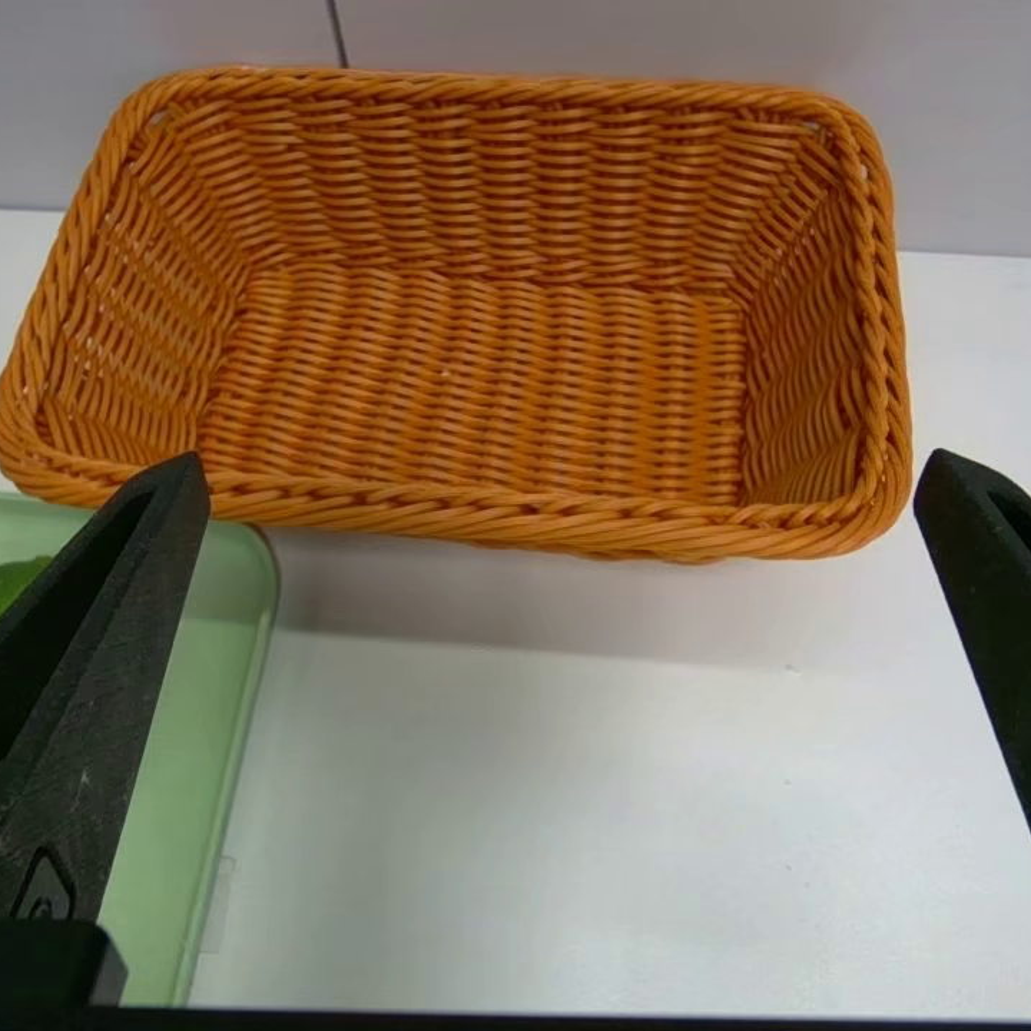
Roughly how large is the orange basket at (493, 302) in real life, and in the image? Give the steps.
Physical size: about 29.5 cm
Edges: (34, 296), (901, 330)
Size in the image = sqrt((901 - 34)^2 + (330 - 296)^2) = 868 px
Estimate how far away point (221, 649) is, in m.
0.357
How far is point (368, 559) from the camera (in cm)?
37.3
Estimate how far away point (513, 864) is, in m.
0.316
